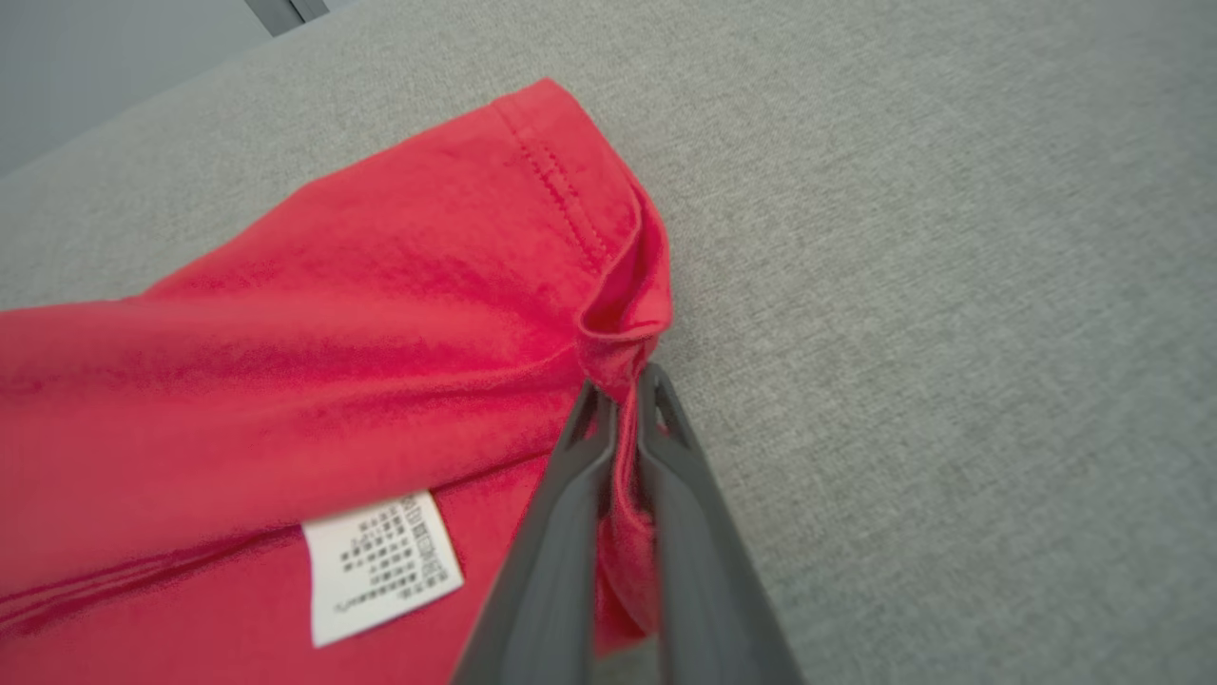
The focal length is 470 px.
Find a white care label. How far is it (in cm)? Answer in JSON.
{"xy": [380, 565], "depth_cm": 9.3}
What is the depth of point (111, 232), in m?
0.171
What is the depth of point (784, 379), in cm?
10.5
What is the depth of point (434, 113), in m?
0.167
